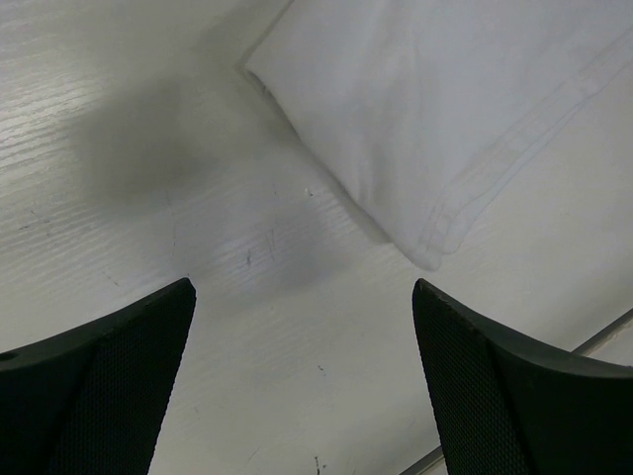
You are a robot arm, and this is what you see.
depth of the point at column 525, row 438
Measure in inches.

Estimated at 2.7 in.

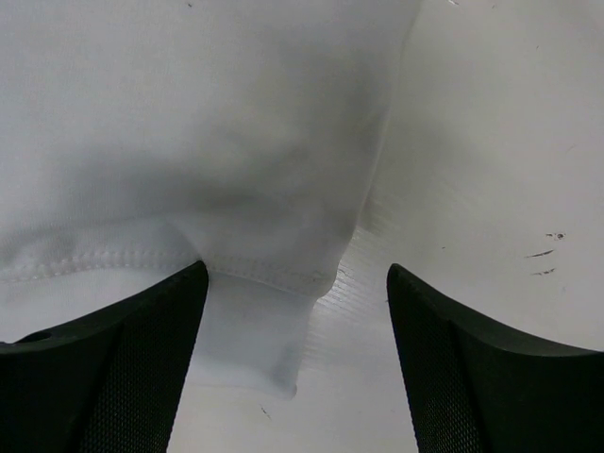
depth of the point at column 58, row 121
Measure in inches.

Estimated at 4.5 in.

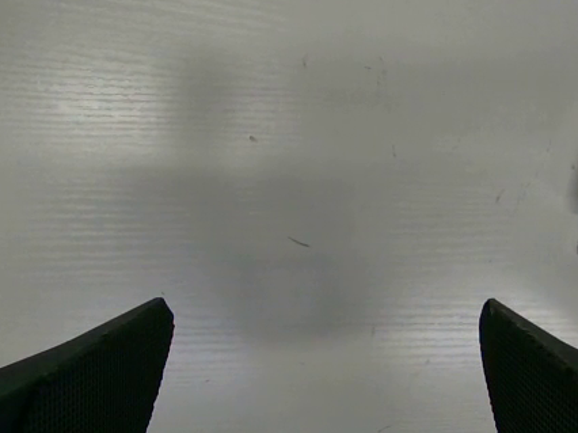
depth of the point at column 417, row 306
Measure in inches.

Estimated at 11.6 in.

